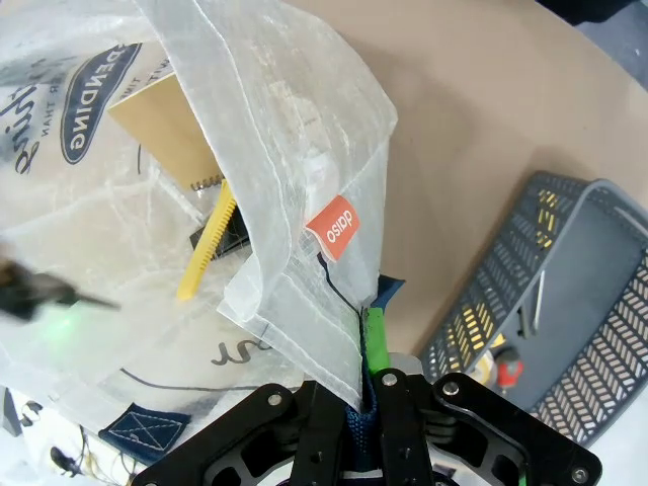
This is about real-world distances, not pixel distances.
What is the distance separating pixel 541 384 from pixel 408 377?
1.259 ft

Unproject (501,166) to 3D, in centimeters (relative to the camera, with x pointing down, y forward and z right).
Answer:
(-8.3, 31.6, 17.4)

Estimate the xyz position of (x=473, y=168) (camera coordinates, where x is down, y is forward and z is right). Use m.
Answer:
(-0.080, 0.323, 0.146)

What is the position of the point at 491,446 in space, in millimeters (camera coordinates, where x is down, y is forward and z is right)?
(49, 78, 44)

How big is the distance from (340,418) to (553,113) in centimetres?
34.5

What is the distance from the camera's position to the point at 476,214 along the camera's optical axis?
13.22 inches

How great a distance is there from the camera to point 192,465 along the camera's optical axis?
0.237ft

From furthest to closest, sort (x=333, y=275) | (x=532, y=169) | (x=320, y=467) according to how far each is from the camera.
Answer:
1. (x=532, y=169)
2. (x=333, y=275)
3. (x=320, y=467)

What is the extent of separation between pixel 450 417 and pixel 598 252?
36.2 cm

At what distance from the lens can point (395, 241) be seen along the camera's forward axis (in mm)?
357

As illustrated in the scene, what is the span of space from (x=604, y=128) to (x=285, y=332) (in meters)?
0.386

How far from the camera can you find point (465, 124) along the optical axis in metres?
0.312

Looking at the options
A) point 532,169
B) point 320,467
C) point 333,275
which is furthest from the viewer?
point 532,169

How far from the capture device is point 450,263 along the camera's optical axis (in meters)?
0.355

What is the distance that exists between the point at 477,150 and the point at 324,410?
0.303m

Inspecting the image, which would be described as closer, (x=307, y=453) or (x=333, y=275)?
(x=307, y=453)

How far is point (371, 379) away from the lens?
0.105 metres

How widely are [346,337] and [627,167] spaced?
383 millimetres

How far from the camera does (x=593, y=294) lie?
0.335 m

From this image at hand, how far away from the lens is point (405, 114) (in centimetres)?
31.8

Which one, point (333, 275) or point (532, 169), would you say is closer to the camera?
point (333, 275)

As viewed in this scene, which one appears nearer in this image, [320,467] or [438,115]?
[320,467]

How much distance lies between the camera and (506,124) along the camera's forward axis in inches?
11.90
